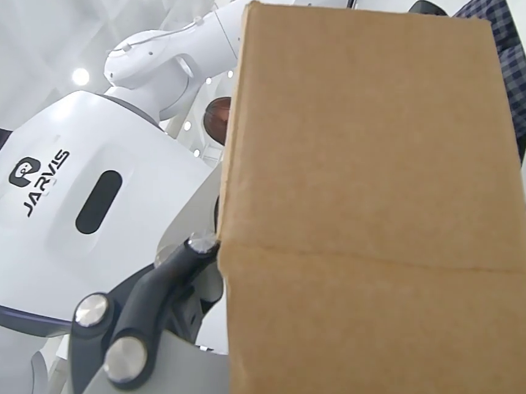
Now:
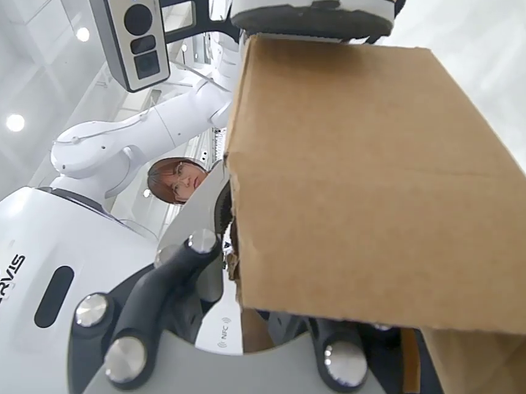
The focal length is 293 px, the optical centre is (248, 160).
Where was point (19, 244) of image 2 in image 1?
[64, 139]
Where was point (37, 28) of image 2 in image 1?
out of view
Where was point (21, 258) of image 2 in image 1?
[65, 153]
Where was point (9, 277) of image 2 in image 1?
[51, 171]
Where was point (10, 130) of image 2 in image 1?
[75, 83]
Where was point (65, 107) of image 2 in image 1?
hidden
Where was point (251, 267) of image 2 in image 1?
moved
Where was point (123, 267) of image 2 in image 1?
[176, 182]
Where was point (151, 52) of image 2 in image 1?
moved
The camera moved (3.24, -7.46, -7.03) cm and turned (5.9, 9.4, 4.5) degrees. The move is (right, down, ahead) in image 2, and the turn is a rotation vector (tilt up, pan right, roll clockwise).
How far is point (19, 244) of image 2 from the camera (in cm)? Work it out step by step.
In image 1: (64, 139)
Lens distortion: too large to triangulate
Depth by eye ≈ 34.1 cm
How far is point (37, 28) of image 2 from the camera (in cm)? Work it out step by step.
In image 1: out of view, so can't triangulate
Depth by eye ≈ 391.6 cm
